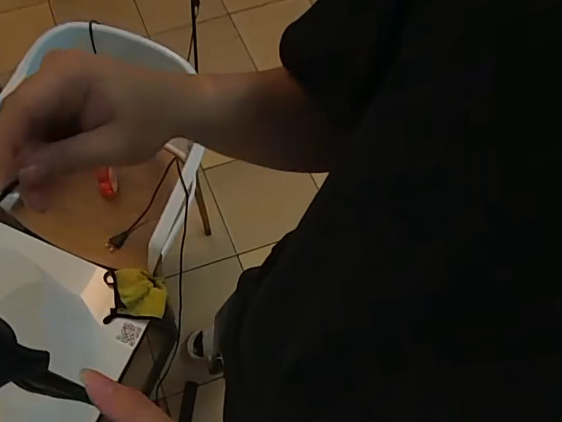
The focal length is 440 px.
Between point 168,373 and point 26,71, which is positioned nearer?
point 26,71

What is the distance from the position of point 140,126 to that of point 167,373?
1.387 metres

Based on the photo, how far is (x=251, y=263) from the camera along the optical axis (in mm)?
1733

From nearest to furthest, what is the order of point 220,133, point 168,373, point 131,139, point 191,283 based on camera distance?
point 131,139
point 220,133
point 168,373
point 191,283

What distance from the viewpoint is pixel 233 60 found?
1.799 m

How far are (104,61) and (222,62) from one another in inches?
60.49

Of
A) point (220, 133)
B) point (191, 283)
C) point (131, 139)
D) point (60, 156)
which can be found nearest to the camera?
point (60, 156)

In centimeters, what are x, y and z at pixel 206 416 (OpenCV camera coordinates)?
(-26.2, 71.8, 144.7)

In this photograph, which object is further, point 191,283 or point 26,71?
point 191,283

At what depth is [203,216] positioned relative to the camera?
1700 mm

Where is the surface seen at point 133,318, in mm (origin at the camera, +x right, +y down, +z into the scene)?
(-373, 269, 1040)

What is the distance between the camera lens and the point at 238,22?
5.232 ft

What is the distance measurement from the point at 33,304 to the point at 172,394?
669mm

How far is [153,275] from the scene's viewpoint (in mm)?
1114

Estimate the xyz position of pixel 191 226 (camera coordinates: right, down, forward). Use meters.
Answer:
(-0.362, 0.064, 1.702)

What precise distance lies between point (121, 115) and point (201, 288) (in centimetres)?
143.8

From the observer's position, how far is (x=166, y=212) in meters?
0.996

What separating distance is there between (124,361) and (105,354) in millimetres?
50

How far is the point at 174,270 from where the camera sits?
160.0 centimetres

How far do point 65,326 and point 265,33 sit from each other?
119.2 centimetres

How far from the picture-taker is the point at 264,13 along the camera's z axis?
153.8 cm

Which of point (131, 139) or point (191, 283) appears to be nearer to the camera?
point (131, 139)

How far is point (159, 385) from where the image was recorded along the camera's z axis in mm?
1439
